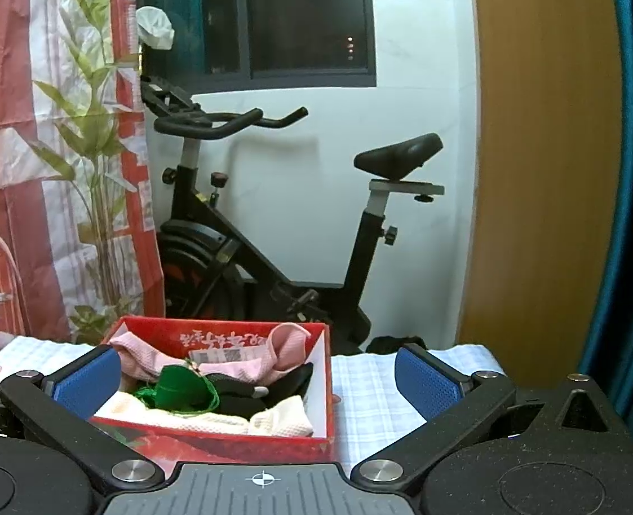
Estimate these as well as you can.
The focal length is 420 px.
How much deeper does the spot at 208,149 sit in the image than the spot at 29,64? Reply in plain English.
Around 0.83 metres, I think.

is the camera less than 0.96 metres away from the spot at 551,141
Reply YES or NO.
YES.

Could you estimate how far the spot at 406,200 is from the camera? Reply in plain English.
About 1.39 metres.

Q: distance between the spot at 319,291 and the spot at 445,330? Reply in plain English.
Somewhere around 0.52 metres.

